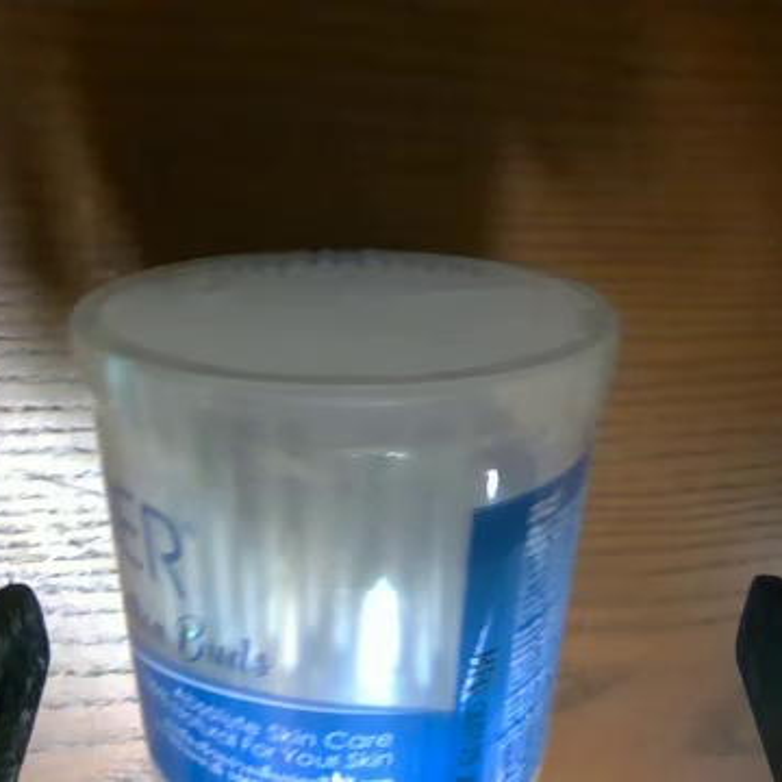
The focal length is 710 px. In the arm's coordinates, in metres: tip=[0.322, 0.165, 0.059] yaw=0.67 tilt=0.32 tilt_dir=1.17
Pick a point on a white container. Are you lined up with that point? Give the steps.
White container: pixel (398, 539)
Going straight down, the gripper lands at: (377, 644)
Offset right in the image ≈ 0.002 m
Offset up in the image ≈ 0.016 m
Image right, in the arm's axes = (cos(yaw), sin(yaw)) = (cos(0.67), sin(0.67)) = (0.784, 0.621)
Image up, in the arm's axes = (-sin(yaw), cos(yaw)) = (-0.621, 0.784)
Move = offset right × image right + offset up × image up = 0.002 × (0.784, 0.621) + 0.016 × (-0.621, 0.784) = (-0.008, 0.014) m
Target = tip + move = (0.322, 0.165) + (-0.008, 0.014) = (0.314, 0.179) m
Distance to move = √((-0.008)² + 0.014²) = 0.016 m
Lined up (within 0.02 m)? 0.016 < 0.02, so yes
